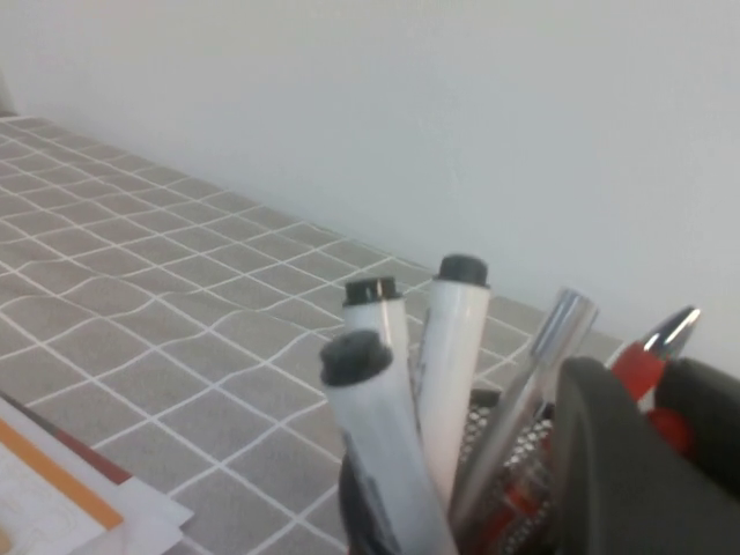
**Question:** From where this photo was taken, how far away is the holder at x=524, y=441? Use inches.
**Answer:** The holder at x=524, y=441 sits about 8.1in away.

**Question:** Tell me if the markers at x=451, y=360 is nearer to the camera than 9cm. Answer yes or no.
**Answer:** No

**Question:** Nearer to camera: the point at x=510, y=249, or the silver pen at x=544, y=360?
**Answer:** That would be the silver pen at x=544, y=360.

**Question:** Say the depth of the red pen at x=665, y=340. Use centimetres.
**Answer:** It's 21.5cm away.

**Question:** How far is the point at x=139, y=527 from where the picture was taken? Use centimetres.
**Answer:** Roughly 27.3cm.

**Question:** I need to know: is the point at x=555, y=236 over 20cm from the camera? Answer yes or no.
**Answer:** Yes

